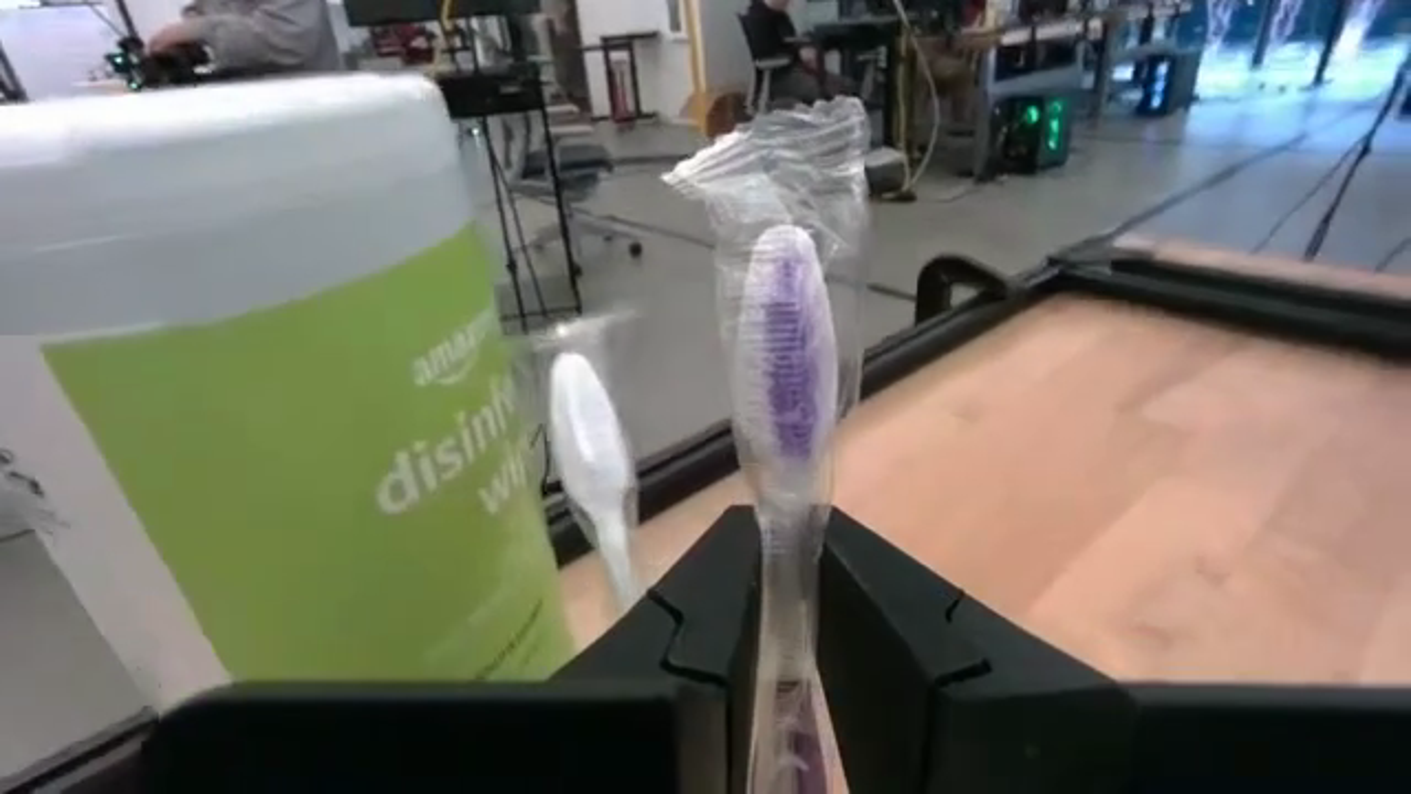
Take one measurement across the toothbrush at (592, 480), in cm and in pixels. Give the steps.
Physical size ~ 1.4 cm
Edge pixels: (566, 489), (631, 469)
Size in the image = sqrt((631 - 566)**2 + (489 - 469)**2) = 68 px
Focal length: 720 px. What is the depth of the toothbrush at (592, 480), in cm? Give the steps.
Distance from the camera = focal length * physical size / size in the image = 720 * 1.4 / 68 = 14.8 cm
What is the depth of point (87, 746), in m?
0.243
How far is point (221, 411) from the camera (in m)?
0.125
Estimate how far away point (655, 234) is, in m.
4.074
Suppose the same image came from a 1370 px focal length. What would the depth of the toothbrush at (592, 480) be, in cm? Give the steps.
Distance from the camera = focal length * physical size / size in the image = 1370 * 1.4 / 68 = 28.2 cm
